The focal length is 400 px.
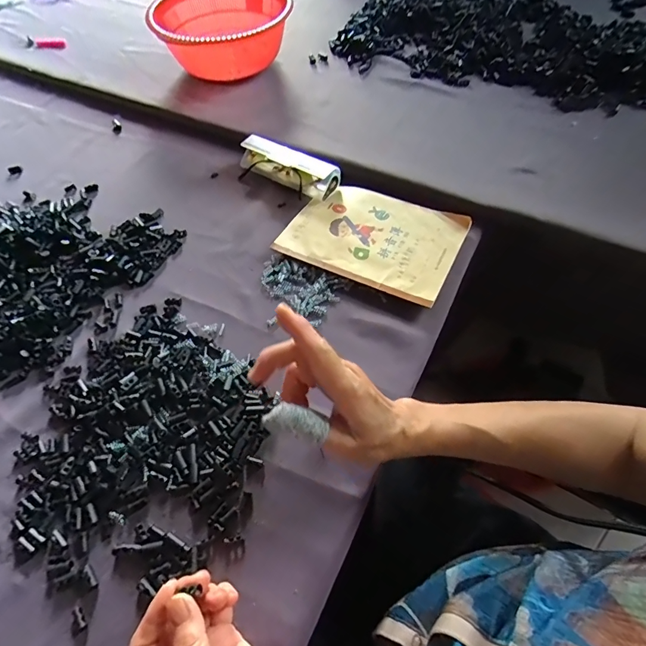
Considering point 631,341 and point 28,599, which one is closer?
point 28,599

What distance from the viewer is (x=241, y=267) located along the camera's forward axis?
1.632ft

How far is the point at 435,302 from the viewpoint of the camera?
44.1cm

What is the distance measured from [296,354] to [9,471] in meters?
0.32

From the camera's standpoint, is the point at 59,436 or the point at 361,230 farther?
the point at 361,230

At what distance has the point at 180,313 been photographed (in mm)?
462

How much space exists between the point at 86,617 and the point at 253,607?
5.19 inches

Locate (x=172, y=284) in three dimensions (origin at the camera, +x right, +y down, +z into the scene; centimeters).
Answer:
(-18.4, -4.7, 48.7)

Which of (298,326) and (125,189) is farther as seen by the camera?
(125,189)

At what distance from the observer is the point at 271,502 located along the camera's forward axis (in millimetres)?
351

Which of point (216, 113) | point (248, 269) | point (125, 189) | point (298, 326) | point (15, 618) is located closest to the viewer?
point (298, 326)

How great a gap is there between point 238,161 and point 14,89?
0.53 m

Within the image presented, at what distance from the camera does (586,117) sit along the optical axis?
59.3 cm

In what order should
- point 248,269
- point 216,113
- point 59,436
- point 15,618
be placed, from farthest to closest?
point 216,113
point 248,269
point 59,436
point 15,618

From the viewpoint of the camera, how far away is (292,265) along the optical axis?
485 millimetres

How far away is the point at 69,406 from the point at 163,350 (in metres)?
0.10

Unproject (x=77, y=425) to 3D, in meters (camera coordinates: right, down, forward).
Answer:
(-0.241, 0.100, 0.390)

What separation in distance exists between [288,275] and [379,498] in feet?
0.96

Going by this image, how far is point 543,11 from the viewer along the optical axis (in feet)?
2.52

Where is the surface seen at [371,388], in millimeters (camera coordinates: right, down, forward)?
(36, 49, 296)

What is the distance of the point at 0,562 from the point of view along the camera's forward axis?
1.107ft

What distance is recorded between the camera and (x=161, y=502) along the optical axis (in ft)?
1.16

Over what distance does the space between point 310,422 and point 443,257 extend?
283 mm
